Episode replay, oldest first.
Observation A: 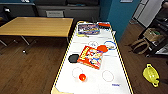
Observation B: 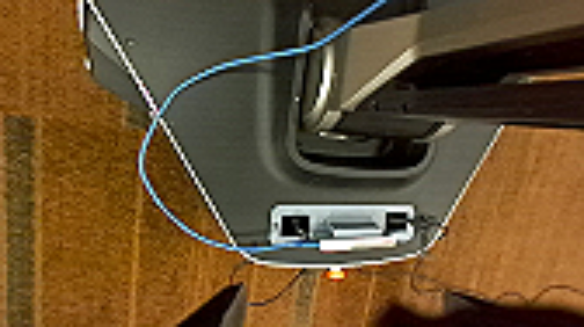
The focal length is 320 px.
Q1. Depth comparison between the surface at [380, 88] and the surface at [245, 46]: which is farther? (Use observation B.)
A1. Measured from the camera, the farther of the surface at [380, 88] and the surface at [245, 46] is the surface at [245, 46].

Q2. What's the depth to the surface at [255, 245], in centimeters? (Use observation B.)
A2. Relative to the camera, the surface at [255, 245] sits at a depth of 39.4 cm.

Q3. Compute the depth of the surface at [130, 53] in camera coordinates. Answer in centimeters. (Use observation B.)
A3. The surface at [130, 53] appears at a camera distance of 33.7 cm.

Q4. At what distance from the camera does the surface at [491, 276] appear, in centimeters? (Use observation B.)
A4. The surface at [491, 276] is at a depth of 104.7 cm.

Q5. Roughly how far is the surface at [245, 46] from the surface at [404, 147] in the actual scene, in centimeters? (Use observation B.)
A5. The estimated distance from the surface at [404, 147] to the surface at [245, 46] is 27.0 cm.

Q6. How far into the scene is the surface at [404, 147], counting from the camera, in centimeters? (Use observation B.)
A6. The depth of the surface at [404, 147] is 47.0 cm.

